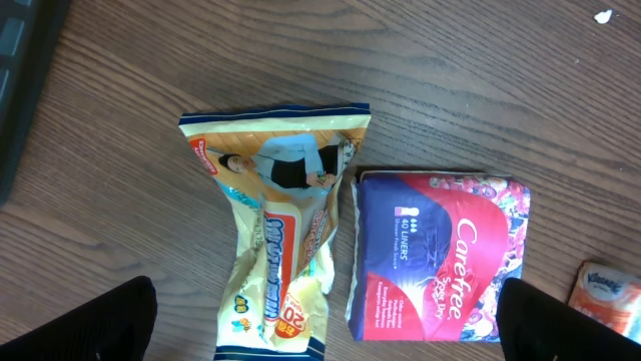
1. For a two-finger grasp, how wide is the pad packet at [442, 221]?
12.0 cm
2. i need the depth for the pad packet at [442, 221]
22.7 cm
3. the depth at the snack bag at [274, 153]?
21.8 cm
